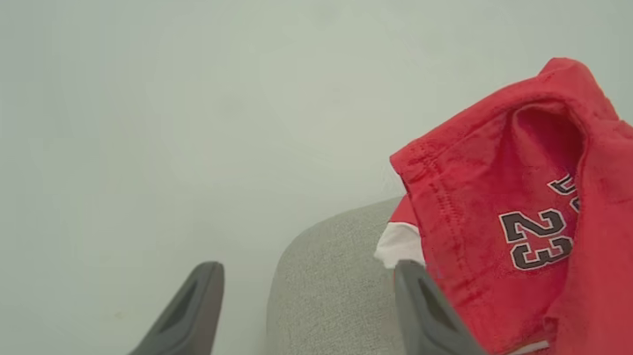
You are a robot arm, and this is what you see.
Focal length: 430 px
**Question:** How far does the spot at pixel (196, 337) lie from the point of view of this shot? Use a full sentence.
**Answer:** The estimated depth of the spot at pixel (196, 337) from the camera is 86 mm.

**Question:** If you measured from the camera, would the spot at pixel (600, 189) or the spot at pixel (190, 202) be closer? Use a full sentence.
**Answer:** Comparing the spot at pixel (600, 189) and the spot at pixel (190, 202), the smaller distance from the camera belongs to the spot at pixel (600, 189).

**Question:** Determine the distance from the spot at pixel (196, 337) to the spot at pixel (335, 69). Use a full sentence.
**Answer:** The real-world distance between the spot at pixel (196, 337) and the spot at pixel (335, 69) is approximately 435 mm.

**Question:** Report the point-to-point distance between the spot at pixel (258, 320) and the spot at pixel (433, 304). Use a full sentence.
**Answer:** Measured point to point, the spot at pixel (258, 320) and the spot at pixel (433, 304) are 570 mm apart.

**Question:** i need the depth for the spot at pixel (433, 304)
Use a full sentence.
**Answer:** The range from the camera to the spot at pixel (433, 304) is 95 mm.

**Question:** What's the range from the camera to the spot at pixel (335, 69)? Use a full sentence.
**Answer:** The spot at pixel (335, 69) is at a depth of 493 mm.

